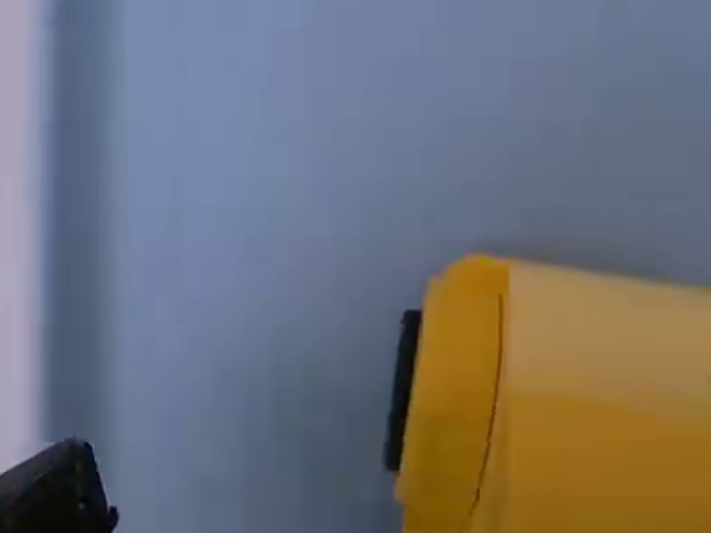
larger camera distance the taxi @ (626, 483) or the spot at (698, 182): the spot at (698, 182)
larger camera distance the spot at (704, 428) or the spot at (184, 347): the spot at (184, 347)
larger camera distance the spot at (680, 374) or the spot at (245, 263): the spot at (245, 263)
